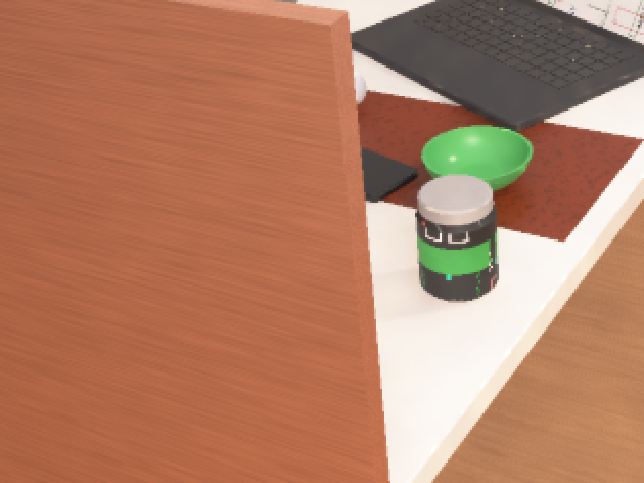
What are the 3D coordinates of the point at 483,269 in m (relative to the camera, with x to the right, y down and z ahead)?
(0.141, 0.024, 1.223)

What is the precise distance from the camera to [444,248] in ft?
3.961

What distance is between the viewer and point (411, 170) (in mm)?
1427

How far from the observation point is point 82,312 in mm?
1054

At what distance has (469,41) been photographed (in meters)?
1.658

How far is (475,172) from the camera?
4.659 ft

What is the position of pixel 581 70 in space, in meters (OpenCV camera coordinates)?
(0.289, -0.190, 1.567)

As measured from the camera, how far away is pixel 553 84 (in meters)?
1.545

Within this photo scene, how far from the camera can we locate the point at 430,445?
108.7 cm

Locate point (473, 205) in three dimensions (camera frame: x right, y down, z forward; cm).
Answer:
(12.9, -3.0, 119.4)

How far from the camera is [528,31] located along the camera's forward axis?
166.7 cm

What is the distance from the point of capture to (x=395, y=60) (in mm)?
1638
